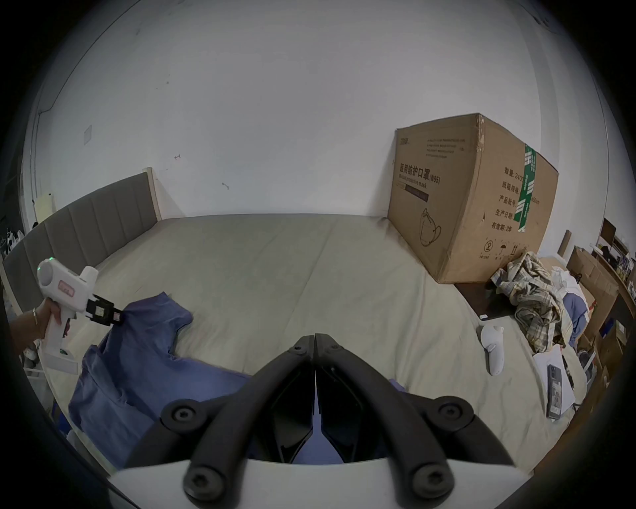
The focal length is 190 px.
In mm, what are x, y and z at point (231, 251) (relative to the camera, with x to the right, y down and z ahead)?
(-308, -13, 625)

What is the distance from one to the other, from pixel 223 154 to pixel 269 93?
1.354 ft

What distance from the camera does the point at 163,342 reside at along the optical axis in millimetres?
280

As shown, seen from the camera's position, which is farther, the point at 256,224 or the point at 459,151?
the point at 256,224

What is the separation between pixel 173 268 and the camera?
1.705 ft

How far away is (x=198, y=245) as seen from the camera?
2.194 feet

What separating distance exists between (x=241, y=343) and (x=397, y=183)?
3.037ft

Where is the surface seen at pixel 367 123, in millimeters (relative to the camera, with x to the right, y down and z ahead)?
(246, -658, 771)

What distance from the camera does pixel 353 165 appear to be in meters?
0.891

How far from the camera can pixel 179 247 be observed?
654 millimetres

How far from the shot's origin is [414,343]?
323 millimetres

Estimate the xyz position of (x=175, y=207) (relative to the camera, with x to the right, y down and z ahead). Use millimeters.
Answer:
(-952, -319, 1001)

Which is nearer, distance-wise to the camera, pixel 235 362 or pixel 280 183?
pixel 235 362

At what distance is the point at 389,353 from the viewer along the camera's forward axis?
0.309m

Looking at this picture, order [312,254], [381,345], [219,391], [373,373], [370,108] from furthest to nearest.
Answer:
[370,108]
[312,254]
[381,345]
[219,391]
[373,373]

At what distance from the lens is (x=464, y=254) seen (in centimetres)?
44.3

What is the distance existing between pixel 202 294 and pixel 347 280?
390 millimetres

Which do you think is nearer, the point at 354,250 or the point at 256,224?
the point at 354,250

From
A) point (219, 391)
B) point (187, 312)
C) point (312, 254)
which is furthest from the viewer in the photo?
point (312, 254)

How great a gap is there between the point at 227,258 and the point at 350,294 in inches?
16.34

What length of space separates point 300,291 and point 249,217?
65.1cm

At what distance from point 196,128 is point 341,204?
3.148 ft

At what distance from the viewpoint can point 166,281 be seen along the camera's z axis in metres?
0.457
